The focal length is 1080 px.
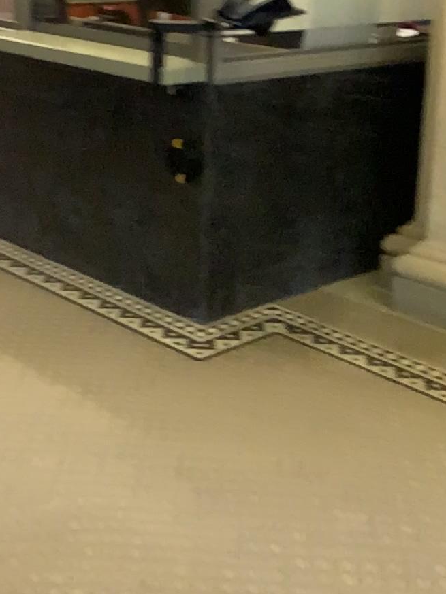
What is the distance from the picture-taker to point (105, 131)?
426cm

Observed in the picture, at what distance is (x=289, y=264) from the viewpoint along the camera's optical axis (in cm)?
438

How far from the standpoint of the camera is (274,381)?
12.0 feet

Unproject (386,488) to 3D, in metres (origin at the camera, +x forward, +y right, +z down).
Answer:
(3.01, 0.44, 0.51)

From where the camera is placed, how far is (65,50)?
403 centimetres

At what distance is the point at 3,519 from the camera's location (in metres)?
2.80

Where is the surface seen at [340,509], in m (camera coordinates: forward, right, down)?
(2.91, 0.30, 0.55)

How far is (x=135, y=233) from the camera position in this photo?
4.26 meters

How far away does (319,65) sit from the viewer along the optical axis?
4.16m

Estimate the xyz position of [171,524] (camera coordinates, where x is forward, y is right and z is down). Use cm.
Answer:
(281, -13, 57)

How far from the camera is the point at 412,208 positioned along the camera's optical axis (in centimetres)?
472

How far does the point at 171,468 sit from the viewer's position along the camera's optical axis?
3081 millimetres
